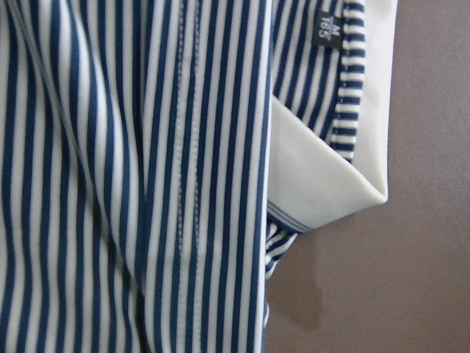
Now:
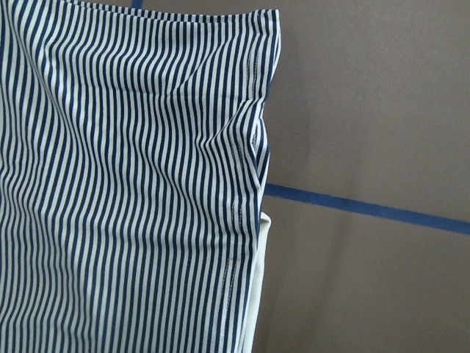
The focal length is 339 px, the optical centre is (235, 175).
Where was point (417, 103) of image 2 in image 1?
out of view
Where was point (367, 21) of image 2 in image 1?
out of view
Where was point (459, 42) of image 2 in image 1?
out of view
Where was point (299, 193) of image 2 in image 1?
out of view
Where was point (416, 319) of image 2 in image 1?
out of view
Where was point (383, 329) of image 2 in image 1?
out of view
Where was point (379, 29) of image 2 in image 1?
out of view
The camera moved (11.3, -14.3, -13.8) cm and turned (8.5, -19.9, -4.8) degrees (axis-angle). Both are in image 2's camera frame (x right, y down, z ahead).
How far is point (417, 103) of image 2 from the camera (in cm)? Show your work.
Same point in image 1: out of view, so can't triangulate
Depth ≈ 27.9 cm
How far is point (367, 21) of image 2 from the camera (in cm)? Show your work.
Same point in image 1: out of view, so can't triangulate
Depth ≈ 28.5 cm
